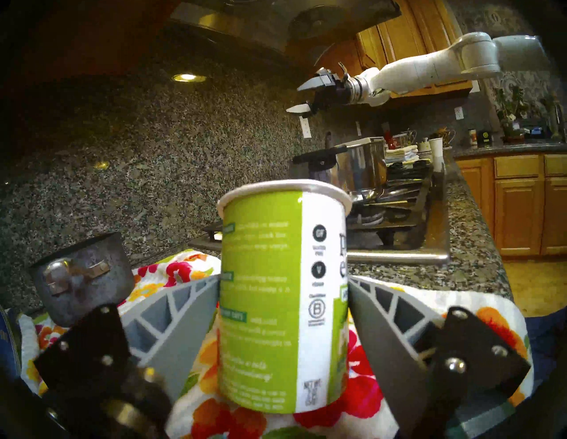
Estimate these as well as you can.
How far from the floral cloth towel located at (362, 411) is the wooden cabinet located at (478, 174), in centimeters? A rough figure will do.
180 cm
